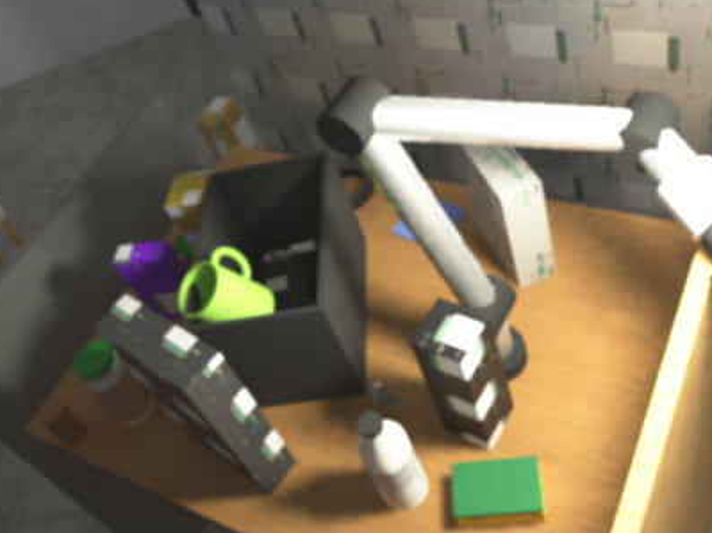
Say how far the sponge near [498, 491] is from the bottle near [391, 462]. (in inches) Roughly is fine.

6

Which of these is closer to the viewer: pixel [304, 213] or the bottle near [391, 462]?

bottle near [391, 462]

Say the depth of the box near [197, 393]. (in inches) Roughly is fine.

38

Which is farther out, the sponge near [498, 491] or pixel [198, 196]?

pixel [198, 196]

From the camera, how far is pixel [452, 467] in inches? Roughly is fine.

43

